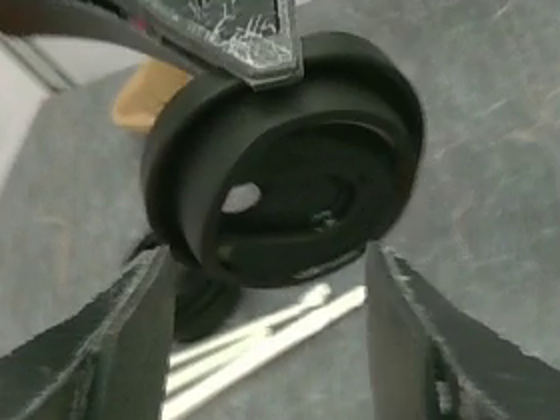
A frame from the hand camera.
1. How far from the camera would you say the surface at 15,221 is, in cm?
Depth: 82.5 cm.
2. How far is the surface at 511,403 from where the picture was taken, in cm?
The surface at 511,403 sits about 8.0 cm away.
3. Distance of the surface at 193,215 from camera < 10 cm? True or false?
false
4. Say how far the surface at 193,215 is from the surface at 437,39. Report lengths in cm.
Straight line: 48.3 cm.
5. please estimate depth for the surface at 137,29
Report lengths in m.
That's 0.229 m.
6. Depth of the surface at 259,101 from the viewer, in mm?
It's about 200 mm away.
